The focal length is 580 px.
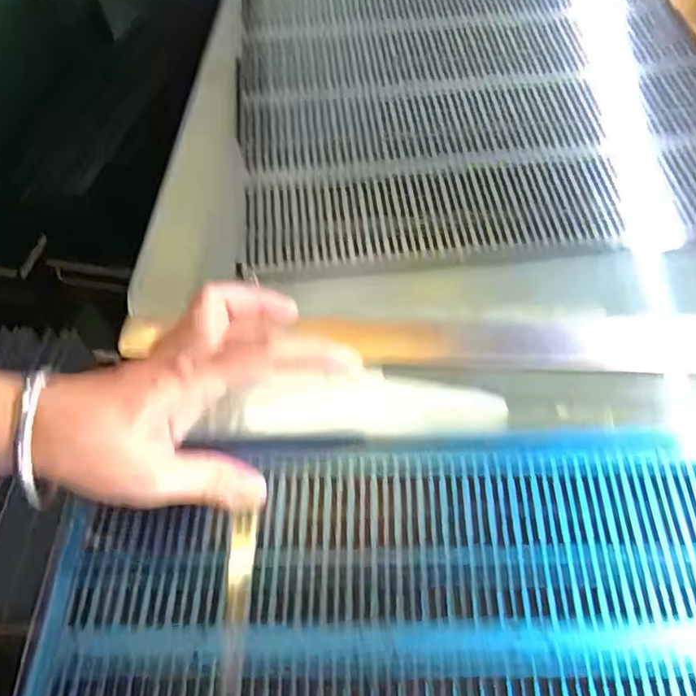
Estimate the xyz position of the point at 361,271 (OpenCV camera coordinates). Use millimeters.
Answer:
(9, -46, 365)

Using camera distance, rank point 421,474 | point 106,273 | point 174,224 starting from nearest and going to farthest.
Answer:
1. point 421,474
2. point 174,224
3. point 106,273

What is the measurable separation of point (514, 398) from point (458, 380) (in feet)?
0.11

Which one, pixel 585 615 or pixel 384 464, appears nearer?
pixel 585 615

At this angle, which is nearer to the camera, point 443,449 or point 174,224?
point 443,449

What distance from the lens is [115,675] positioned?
0.24m

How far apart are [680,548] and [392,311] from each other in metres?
0.20

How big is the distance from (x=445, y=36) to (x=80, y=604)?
0.50 m

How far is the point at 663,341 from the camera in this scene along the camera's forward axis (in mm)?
328

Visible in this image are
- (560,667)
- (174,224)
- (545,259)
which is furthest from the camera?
(174,224)

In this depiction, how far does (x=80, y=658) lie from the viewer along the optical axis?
247 mm

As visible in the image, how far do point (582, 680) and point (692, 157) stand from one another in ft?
1.18

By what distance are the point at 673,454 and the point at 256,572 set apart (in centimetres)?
21.6

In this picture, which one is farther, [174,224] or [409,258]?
[174,224]

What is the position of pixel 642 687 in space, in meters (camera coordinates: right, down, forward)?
(0.124, 0.143, 0.225)

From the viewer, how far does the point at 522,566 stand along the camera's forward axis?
0.845 feet

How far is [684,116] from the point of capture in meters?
0.43

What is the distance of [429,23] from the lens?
1.663 feet

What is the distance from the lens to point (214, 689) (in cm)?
23.6

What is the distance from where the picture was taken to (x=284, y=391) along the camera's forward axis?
1.047 feet

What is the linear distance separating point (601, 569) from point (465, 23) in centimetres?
45.2

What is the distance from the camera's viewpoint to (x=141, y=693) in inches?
9.37

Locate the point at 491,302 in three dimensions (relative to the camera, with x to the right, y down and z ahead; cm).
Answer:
(8.7, -2.6, 34.4)
